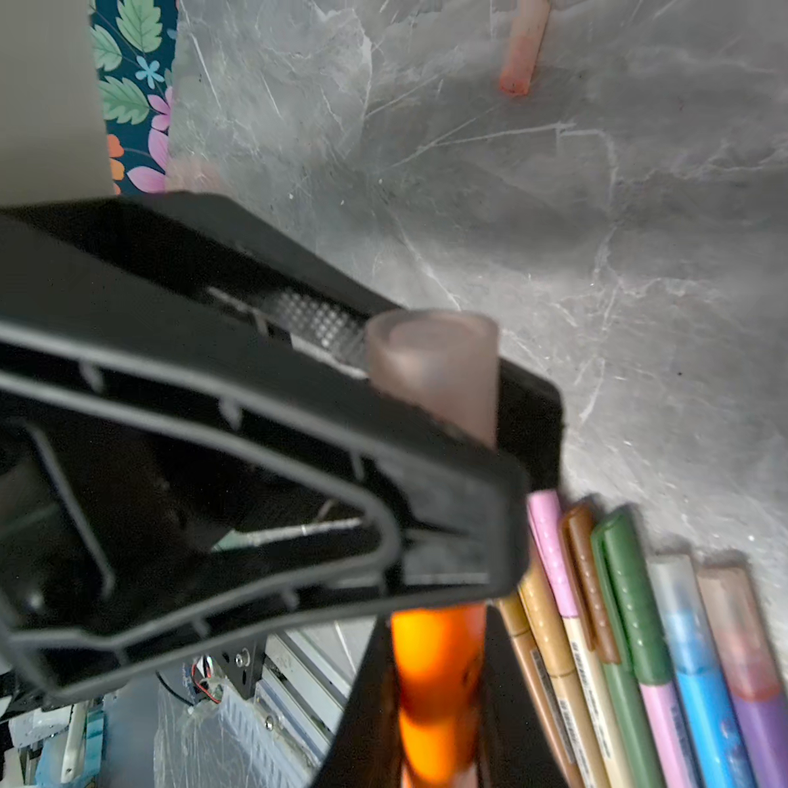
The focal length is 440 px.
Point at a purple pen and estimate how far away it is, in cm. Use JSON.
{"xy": [766, 720], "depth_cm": 14.3}
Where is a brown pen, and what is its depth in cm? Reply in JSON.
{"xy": [551, 660], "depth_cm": 19.2}
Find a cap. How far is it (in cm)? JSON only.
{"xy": [727, 589], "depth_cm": 15.2}
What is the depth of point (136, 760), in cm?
54.3
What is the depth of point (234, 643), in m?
0.061
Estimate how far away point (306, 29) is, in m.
0.348
